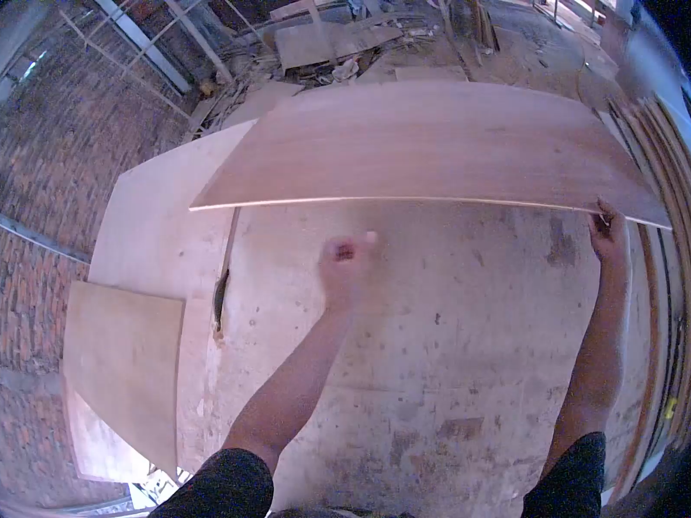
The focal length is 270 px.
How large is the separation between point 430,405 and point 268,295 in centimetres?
44.0

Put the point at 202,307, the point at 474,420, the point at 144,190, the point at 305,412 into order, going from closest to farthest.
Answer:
the point at 305,412 < the point at 474,420 < the point at 202,307 < the point at 144,190

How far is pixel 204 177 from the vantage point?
28.24 inches

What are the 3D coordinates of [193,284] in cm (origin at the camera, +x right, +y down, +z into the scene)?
(-42.5, 7.3, 66.0)

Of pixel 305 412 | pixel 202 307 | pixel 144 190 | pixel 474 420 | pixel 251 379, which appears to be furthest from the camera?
pixel 144 190

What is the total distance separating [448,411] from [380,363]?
177 mm

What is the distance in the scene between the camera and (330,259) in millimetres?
423

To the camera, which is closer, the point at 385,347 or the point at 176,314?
the point at 385,347

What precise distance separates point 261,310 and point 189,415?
39.1cm

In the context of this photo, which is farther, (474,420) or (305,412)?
(474,420)

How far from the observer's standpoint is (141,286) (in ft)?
2.380

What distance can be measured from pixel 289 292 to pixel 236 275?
0.162 m

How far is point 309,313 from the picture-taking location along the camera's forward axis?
0.578 meters

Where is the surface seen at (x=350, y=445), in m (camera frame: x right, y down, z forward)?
(0.019, 0.386, 0.454)

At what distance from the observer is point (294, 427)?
12.75 inches

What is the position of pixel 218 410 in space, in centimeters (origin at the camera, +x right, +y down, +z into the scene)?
(-31.7, 39.0, 54.3)

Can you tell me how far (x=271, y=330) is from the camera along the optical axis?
0.580m

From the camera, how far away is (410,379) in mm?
472

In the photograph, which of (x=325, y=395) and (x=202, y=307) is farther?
(x=202, y=307)

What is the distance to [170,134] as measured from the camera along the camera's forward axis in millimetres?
2046

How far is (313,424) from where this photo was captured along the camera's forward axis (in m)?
0.489

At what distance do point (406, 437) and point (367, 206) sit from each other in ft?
1.664

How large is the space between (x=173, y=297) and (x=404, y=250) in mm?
658
